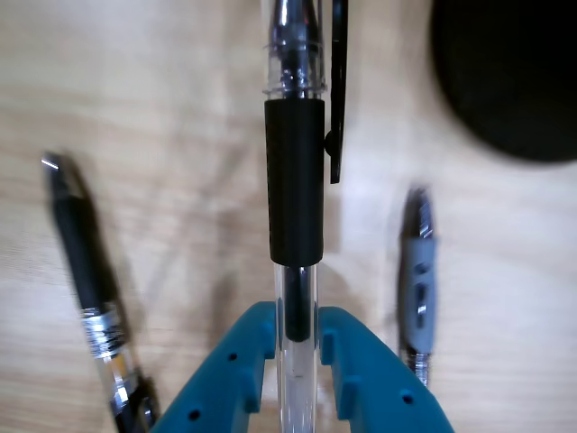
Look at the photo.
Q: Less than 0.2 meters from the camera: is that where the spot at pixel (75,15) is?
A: yes
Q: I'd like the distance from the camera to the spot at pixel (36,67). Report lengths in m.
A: 0.141
